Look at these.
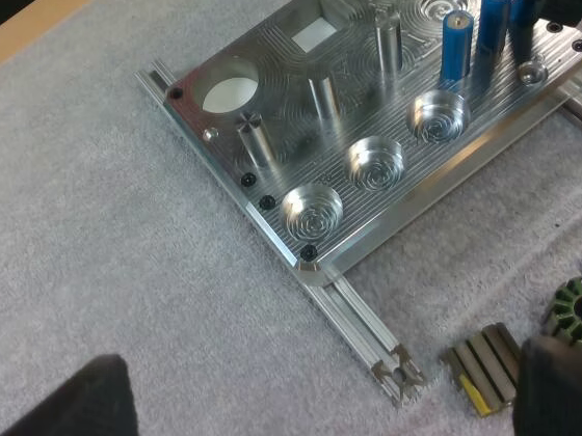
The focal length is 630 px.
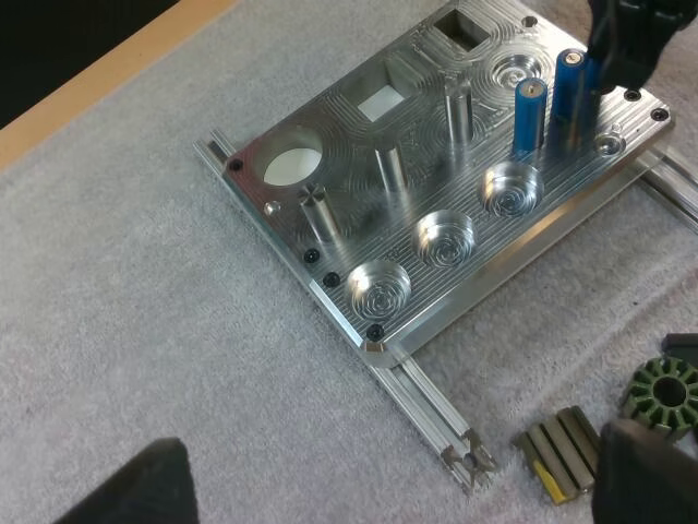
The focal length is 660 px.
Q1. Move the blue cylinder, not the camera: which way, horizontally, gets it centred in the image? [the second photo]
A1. left

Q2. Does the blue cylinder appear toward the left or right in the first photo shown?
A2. right

